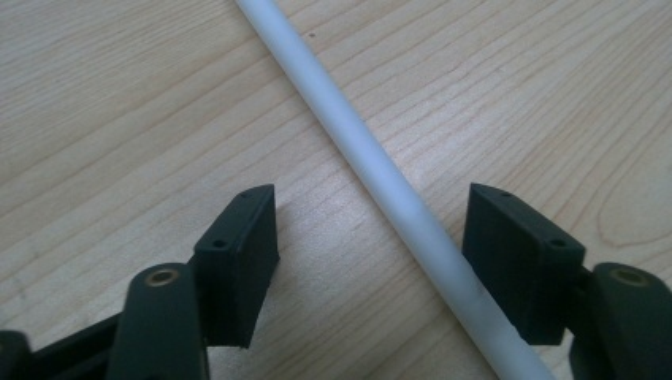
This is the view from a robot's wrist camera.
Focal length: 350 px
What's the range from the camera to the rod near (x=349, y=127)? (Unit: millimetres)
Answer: Approx. 117 millimetres.
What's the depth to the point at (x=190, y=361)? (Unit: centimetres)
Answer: Approx. 4.7 centimetres.
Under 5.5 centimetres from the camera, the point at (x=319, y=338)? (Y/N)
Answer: N.
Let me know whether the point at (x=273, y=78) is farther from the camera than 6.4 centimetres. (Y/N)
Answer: Y.
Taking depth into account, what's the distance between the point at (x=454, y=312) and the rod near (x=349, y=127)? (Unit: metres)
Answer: Approx. 0.068 metres.
